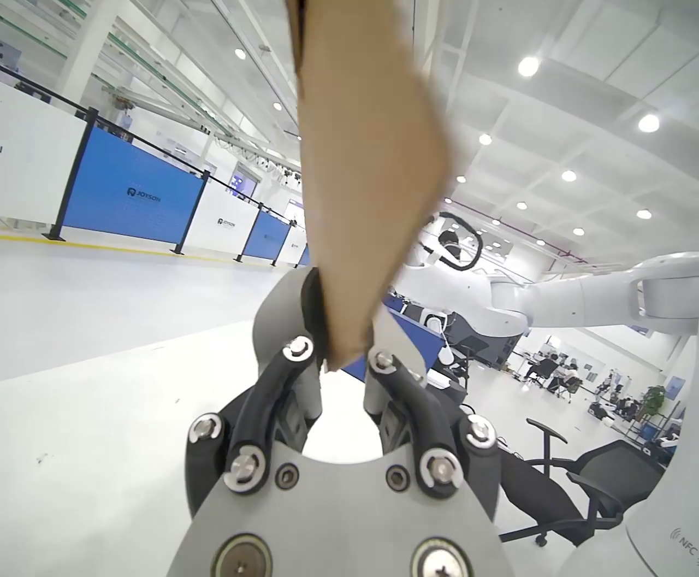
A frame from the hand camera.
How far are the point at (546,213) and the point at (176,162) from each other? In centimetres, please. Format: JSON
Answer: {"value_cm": 716}
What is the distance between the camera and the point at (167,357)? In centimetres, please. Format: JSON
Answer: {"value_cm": 49}
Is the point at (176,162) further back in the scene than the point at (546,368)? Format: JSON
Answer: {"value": false}
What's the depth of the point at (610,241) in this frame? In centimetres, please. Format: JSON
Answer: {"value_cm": 514}
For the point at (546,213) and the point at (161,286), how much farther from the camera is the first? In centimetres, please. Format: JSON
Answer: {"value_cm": 334}
